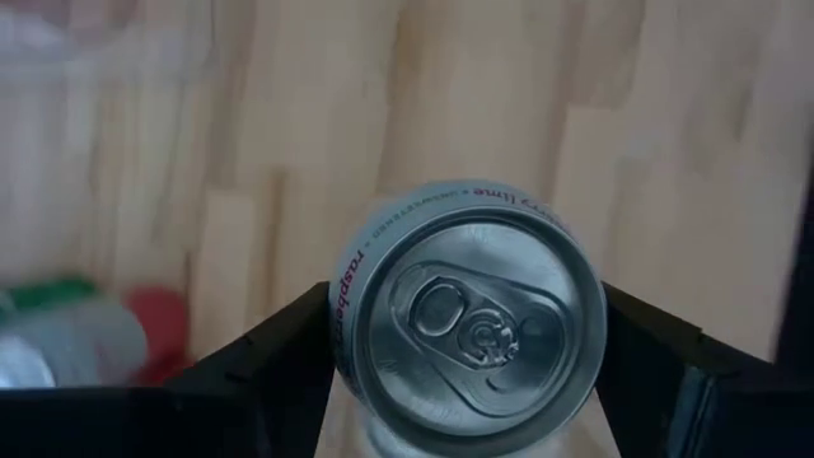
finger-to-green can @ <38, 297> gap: 31.8 cm
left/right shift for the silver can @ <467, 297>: 0.3 cm right
